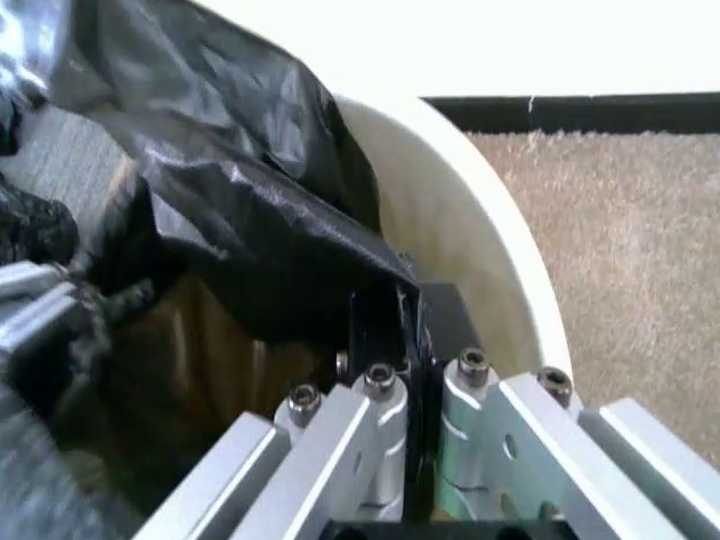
| depth to the spot at pixel <714, 393> | 40.8 cm |
| extra depth of the spot at pixel <500, 70> over the spot at pixel <693, 385> | 9.7 cm |
| depth to the spot at pixel <716, 65> | 44.6 cm |
| 3D dist the spot at pixel <714, 393> to the spot at pixel <674, 127> | 27.7 cm |
| the spot at pixel <477, 94> depth value | 55.0 cm |
| the spot at pixel <674, 127> camera depth | 51.3 cm |
| the spot at pixel <682, 424> observed depth | 40.6 cm |
